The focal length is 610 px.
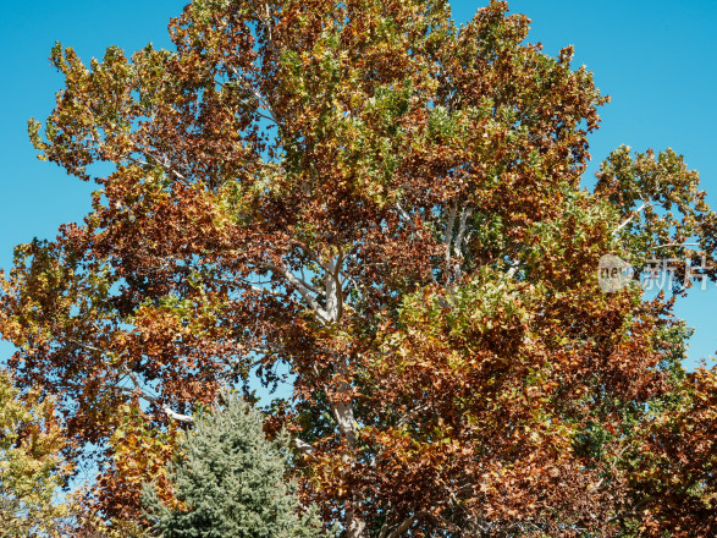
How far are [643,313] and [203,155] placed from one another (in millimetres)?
14173

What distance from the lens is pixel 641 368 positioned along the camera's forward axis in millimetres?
14671

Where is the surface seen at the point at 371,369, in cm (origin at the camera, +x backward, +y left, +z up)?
(-1458, -33, -240)

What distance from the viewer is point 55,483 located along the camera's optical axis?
1804cm

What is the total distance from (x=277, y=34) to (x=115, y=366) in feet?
38.2

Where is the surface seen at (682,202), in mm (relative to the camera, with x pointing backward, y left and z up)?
(-20070, -10797, 2220)

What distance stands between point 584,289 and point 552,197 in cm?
346

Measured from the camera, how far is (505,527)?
1249 cm

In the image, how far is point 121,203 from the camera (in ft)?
56.6

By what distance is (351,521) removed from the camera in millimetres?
15237

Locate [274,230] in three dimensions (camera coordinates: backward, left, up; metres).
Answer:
(-17.73, 2.42, 1.11)

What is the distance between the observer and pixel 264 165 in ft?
63.2

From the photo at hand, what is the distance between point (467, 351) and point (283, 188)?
24.4ft

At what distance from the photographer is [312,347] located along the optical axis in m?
16.9

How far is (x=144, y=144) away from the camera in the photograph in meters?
20.2

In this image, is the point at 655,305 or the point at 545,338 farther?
the point at 655,305

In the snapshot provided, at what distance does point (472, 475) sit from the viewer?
12644 millimetres

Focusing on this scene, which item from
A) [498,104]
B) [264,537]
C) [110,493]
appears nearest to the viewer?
[264,537]

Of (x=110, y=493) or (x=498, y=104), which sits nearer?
(x=110, y=493)

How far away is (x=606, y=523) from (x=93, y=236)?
15063 millimetres

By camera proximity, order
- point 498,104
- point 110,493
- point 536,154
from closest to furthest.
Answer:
point 110,493 → point 536,154 → point 498,104

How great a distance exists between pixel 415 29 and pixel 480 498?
15833mm

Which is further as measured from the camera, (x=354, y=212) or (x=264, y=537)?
(x=354, y=212)
